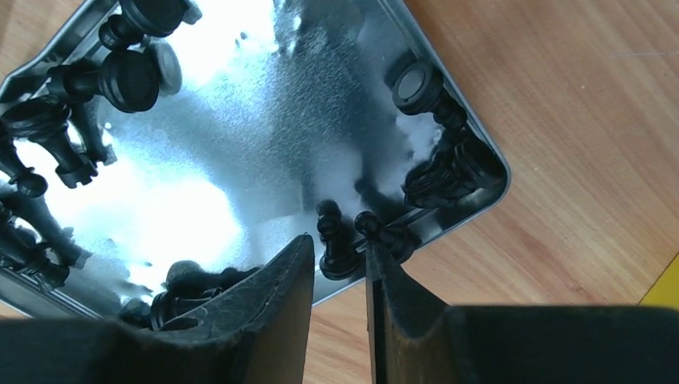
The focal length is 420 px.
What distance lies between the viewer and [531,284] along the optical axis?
17.5 cm

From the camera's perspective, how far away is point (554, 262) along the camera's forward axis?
16.7 cm

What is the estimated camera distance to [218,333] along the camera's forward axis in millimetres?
68

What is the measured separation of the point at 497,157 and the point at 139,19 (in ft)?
0.35

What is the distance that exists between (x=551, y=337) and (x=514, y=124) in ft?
0.38

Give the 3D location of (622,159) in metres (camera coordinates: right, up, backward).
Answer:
(0.097, 0.011, -0.139)

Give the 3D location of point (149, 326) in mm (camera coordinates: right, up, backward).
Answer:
(-87, -62, -194)

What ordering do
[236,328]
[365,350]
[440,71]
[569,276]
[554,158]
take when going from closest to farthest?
[236,328] < [440,71] < [554,158] < [569,276] < [365,350]

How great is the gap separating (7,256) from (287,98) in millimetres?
124

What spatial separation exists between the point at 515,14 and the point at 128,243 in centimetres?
15.9

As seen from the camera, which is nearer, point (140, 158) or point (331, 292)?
point (140, 158)

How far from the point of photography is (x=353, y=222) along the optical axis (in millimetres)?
160

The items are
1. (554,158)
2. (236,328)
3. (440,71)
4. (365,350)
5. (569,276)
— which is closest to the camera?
(236,328)

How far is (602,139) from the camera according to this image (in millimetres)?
135

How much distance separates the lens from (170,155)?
14.4cm

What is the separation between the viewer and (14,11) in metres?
0.12

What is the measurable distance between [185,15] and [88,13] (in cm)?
2.4

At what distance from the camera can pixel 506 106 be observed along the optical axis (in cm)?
13.1

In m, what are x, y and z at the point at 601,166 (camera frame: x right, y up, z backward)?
(0.091, 0.009, -0.141)

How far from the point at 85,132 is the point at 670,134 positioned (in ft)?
0.63

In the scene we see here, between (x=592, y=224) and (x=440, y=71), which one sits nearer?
(x=440, y=71)

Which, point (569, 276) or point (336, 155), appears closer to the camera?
point (336, 155)

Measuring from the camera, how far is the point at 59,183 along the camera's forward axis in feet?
0.50
